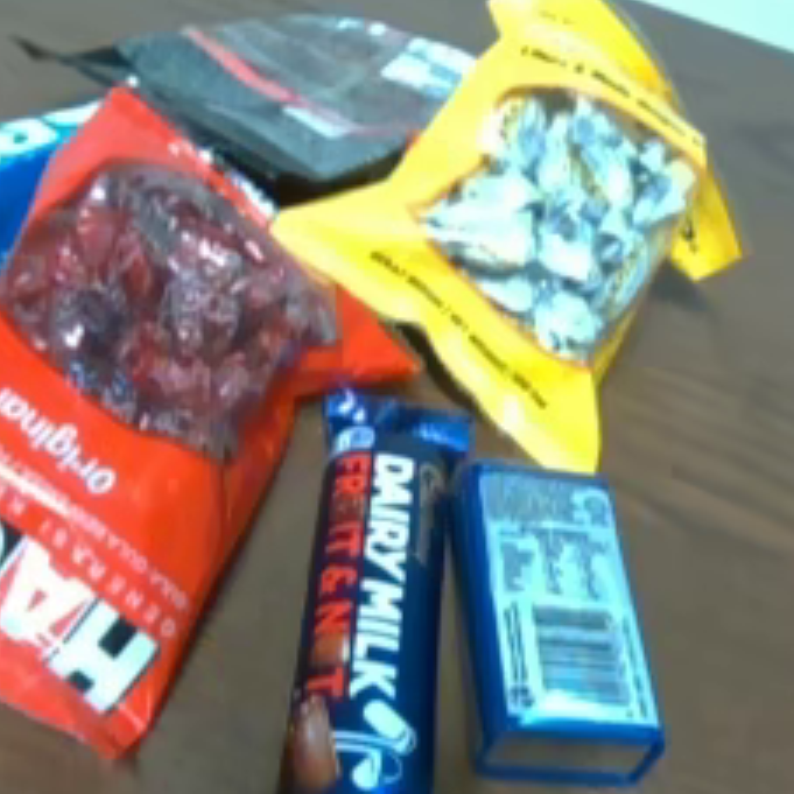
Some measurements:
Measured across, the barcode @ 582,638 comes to 0.020 m.
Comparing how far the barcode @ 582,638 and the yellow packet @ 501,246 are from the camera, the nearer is the barcode.
